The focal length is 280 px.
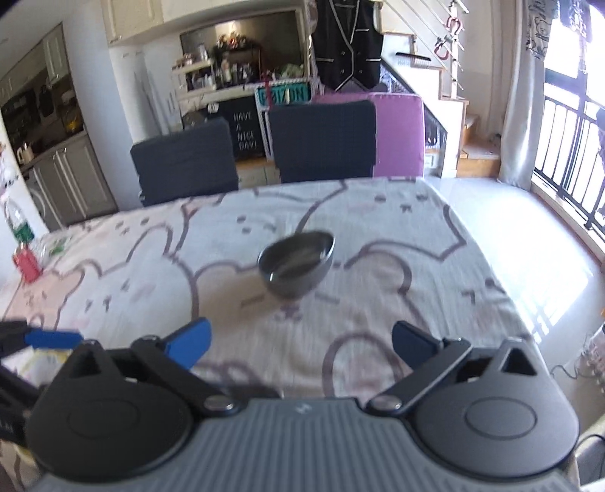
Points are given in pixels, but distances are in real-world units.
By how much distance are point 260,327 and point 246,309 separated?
3.7cm

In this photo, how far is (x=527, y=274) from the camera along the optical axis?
4.167 ft

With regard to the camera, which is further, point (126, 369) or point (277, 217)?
point (277, 217)

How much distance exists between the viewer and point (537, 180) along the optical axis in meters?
1.82

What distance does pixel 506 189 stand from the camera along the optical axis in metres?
1.96

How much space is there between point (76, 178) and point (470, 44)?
12.759 feet

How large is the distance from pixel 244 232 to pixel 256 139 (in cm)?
172.4

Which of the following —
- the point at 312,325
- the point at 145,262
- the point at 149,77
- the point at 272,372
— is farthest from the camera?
the point at 149,77

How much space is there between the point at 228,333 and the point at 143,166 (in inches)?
33.71

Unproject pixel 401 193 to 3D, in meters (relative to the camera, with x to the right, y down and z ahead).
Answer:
(0.204, -0.131, 0.549)

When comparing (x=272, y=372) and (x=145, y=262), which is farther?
(x=145, y=262)

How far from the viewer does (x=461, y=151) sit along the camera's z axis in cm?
204.5

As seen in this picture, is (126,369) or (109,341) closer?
(126,369)

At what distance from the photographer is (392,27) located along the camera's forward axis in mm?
1354

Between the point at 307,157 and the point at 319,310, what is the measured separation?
2.567ft

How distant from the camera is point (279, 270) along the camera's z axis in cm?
40.5

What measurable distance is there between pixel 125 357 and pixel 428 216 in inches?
20.15

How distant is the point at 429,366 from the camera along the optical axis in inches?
2.70

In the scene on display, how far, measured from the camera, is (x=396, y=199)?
53.2cm

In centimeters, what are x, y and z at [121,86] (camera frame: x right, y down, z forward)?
(-138.6, -130.6, 152.0)

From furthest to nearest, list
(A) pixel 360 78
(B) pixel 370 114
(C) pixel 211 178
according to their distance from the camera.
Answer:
(A) pixel 360 78, (C) pixel 211 178, (B) pixel 370 114

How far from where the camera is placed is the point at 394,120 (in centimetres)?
162.0

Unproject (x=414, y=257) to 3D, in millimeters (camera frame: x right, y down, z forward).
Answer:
(170, 1, 406)
